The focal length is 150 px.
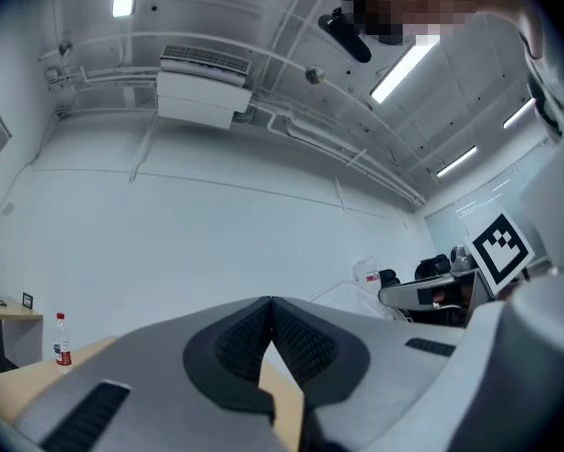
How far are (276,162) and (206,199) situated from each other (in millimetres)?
1148

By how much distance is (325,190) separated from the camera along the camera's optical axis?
7.398 ft

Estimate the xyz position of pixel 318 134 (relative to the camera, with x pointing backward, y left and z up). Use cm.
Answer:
(-173.3, -47.2, 115.4)

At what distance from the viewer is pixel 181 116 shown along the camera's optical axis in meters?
1.29

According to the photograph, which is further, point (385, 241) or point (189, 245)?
point (385, 241)

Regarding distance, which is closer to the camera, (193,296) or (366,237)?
(193,296)

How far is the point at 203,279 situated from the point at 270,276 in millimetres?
585

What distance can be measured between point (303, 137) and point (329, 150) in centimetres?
47.4

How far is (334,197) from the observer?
228.6cm

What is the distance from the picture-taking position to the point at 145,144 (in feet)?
3.80

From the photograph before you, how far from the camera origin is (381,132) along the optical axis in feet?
9.03

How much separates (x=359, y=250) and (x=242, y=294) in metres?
1.73

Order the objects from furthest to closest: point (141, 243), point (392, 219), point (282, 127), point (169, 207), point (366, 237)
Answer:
point (392, 219)
point (366, 237)
point (282, 127)
point (169, 207)
point (141, 243)

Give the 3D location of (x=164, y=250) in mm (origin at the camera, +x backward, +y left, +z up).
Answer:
(-1001, 928, -198)

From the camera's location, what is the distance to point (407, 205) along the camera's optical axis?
13.836 ft

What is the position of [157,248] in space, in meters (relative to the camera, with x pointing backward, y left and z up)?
(-0.978, 0.983, -0.182)

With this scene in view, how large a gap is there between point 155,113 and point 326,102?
259.3 cm

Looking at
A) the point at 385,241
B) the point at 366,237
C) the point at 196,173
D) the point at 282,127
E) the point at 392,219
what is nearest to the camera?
the point at 196,173

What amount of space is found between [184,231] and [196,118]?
1.32 metres

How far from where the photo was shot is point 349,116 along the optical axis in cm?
244.0

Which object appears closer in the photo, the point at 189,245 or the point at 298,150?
the point at 189,245

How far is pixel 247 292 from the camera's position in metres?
1.20

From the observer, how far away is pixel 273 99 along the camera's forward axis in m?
1.53
